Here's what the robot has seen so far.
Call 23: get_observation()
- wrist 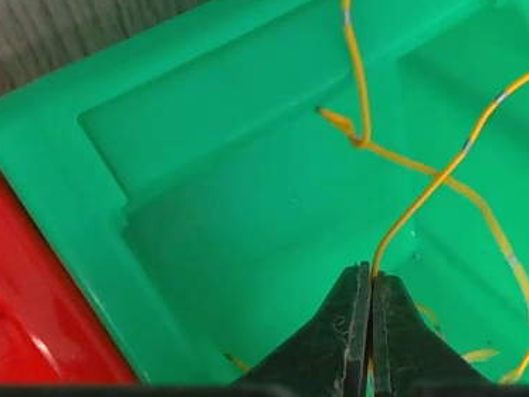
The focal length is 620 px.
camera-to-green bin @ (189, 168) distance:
12 cm
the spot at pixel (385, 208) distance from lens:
22 cm
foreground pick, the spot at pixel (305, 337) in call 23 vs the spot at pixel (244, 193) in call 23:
The spot at pixel (305, 337) in call 23
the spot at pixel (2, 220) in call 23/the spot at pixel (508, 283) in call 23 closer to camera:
The spot at pixel (2, 220) in call 23
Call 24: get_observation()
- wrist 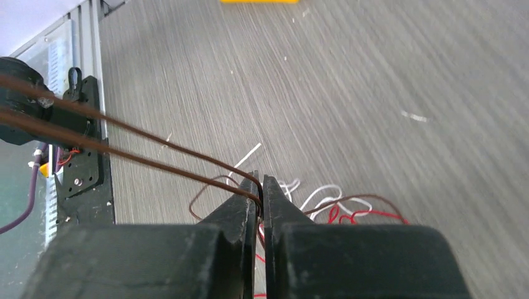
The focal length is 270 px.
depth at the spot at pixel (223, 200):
30 cm
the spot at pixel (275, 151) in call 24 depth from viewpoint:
30 cm
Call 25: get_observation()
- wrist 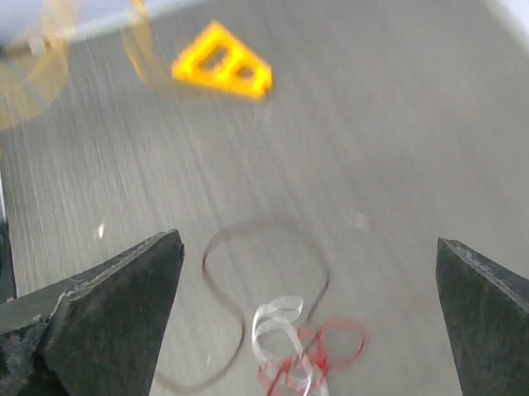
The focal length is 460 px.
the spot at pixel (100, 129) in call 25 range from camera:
61 cm
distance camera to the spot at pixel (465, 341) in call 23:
23 cm
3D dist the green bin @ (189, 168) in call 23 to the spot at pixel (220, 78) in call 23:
2 cm
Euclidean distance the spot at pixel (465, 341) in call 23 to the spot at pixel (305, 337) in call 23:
16 cm
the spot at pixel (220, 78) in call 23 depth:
12 cm
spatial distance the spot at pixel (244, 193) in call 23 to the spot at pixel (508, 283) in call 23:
10 cm
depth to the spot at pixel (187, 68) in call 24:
39 cm
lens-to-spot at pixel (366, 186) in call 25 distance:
53 cm
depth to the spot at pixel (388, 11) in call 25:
65 cm
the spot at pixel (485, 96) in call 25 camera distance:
56 cm
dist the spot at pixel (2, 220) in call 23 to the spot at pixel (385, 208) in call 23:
14 cm
